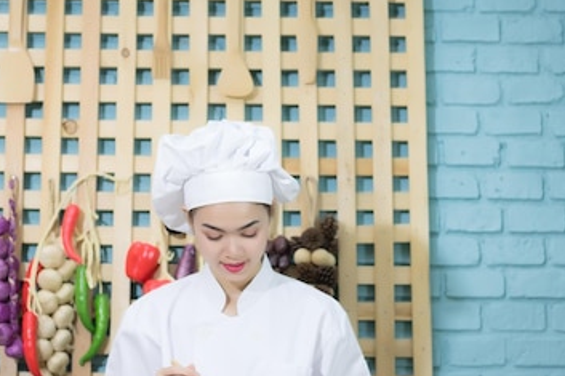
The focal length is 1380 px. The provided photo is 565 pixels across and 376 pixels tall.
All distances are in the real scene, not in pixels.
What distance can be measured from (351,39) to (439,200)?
0.53 m

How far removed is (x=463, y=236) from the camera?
3933mm

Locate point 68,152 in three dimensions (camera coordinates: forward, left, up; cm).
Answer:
(392, 61, 10)

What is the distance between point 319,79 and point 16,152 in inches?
35.0

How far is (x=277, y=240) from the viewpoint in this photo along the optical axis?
3.69 metres

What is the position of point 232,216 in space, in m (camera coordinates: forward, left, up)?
(3.14, 0.11, -0.07)

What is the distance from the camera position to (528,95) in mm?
4011

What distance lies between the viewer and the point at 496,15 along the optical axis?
159 inches

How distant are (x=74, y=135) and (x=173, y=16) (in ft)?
1.48

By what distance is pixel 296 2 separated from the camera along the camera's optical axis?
4.02 m

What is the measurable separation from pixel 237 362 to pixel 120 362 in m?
0.29

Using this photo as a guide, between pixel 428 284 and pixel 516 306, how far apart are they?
0.27 meters

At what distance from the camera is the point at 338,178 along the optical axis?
389cm

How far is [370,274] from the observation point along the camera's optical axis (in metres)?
3.86

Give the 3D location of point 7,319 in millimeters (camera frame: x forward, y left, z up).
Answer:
(3688, 735, -351)

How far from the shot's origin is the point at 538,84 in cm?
402

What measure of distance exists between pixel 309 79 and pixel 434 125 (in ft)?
1.27

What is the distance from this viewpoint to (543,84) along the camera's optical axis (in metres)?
4.02
